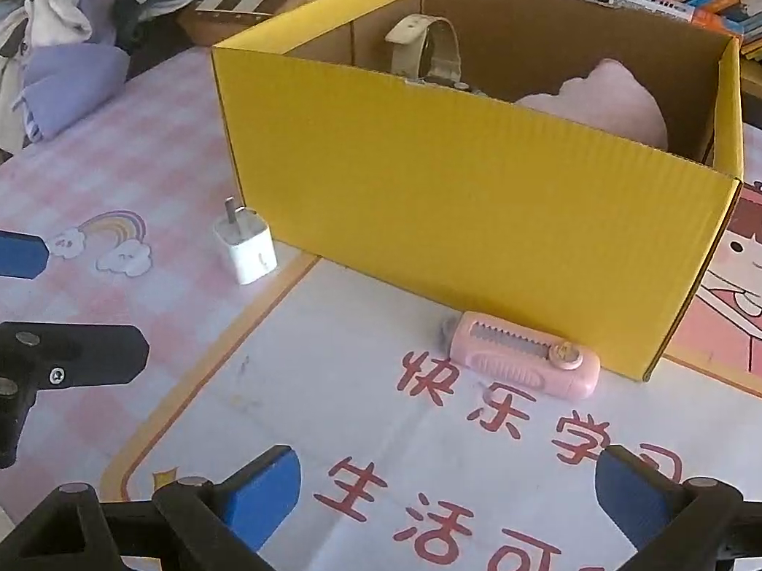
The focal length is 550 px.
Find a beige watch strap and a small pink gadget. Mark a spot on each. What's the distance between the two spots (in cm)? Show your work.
Beige watch strap: pixel (405, 58), depth ≈ 33.3 cm
Small pink gadget: pixel (525, 356), depth ≈ 23.7 cm
Difference in the image plane ≈ 20.1 cm
Depth difference = 33.3 − 23.7 = 9.6 cm
Distance = √(difference in the image plane² + depth difference²) = √(20.1² + 9.6²) = 22.3 cm
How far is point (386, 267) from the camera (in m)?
0.272
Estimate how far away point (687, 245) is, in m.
0.185
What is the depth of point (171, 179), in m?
0.343
